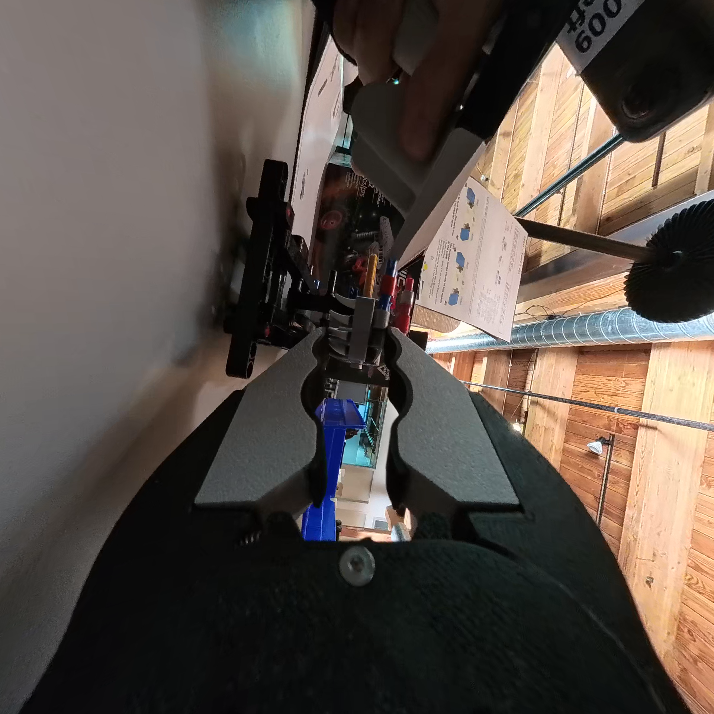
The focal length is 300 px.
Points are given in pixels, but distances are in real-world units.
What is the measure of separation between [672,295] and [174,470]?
149.3 cm

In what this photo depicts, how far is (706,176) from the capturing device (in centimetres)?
216.0

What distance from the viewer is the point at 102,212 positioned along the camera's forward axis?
5.7 centimetres

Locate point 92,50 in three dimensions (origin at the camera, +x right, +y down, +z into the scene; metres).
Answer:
(-0.044, -0.051, 0.050)

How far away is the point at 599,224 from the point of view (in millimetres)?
3397

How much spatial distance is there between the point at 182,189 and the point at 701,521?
3.338 metres

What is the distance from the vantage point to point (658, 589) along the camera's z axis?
2075 millimetres

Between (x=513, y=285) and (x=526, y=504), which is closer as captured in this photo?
(x=526, y=504)

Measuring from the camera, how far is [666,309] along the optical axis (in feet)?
3.426

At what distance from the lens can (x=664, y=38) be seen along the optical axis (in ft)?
0.421

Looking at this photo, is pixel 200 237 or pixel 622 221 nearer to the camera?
pixel 200 237

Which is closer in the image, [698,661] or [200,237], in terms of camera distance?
[200,237]

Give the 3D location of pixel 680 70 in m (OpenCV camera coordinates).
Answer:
(0.141, -0.125, 0.131)

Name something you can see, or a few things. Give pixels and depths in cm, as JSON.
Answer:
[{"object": "model", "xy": [357, 328], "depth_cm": 13.1}]

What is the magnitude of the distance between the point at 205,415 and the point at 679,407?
309.1cm

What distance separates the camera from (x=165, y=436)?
9.5 centimetres

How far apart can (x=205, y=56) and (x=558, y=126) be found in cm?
628.9

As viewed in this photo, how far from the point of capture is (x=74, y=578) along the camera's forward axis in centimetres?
6.7
